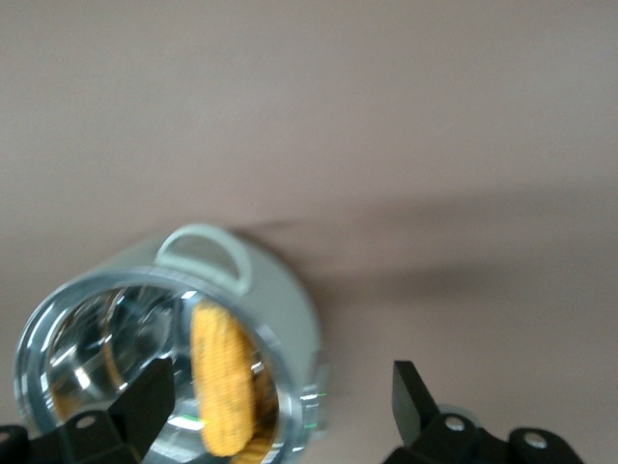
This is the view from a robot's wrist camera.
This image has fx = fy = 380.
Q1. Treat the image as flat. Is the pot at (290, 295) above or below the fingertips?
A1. Above.

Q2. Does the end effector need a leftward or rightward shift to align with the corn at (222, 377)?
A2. Left.

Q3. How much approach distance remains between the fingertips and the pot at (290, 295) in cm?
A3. Roughly 19.5 cm.

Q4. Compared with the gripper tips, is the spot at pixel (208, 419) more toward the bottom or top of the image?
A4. Bottom.

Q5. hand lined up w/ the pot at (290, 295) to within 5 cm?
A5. Yes.

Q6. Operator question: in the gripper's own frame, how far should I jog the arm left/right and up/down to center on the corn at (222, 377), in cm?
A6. Left 6.7 cm and down 8.8 cm.

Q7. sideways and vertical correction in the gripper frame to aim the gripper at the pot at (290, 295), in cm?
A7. Left 0.8 cm and down 2.2 cm.

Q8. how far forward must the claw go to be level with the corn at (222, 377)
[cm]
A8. Roughly 16.0 cm.

